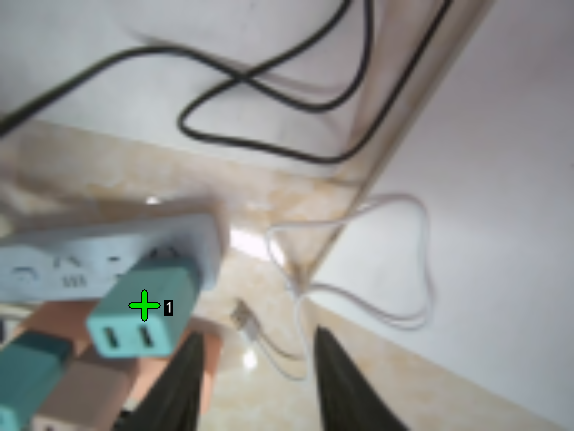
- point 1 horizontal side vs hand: Left
